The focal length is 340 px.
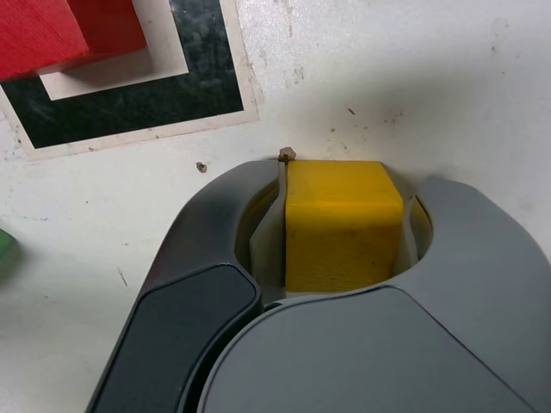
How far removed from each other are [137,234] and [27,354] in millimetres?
136

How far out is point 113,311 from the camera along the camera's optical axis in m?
0.197

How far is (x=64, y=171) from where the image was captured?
156 mm

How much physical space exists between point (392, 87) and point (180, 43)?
0.084 meters

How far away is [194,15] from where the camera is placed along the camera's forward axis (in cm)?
12.3

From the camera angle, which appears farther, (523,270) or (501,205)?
(501,205)

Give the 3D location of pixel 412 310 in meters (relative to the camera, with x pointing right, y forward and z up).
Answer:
(0.025, 0.061, -0.019)

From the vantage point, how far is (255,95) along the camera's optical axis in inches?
5.34

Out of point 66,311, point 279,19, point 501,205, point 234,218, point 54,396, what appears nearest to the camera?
point 234,218

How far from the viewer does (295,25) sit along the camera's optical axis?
4.84 inches

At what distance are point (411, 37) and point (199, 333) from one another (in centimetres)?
12.3

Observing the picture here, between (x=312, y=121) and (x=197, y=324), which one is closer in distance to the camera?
(x=197, y=324)

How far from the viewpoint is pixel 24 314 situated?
203 millimetres

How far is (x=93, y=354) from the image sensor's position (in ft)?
0.711

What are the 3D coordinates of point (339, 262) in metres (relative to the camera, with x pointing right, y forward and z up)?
(0.022, 0.112, -0.019)

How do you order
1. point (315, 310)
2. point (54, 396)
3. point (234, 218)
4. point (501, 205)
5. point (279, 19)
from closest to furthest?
point (315, 310) → point (234, 218) → point (279, 19) → point (501, 205) → point (54, 396)

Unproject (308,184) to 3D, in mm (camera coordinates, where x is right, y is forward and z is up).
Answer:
(13, 121, 8)

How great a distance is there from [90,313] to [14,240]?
59 mm

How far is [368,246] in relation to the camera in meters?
0.109

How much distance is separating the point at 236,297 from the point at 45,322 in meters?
0.198

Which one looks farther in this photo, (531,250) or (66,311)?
(66,311)

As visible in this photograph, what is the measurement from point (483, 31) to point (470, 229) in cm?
8.6

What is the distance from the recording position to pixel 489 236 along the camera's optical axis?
76 mm
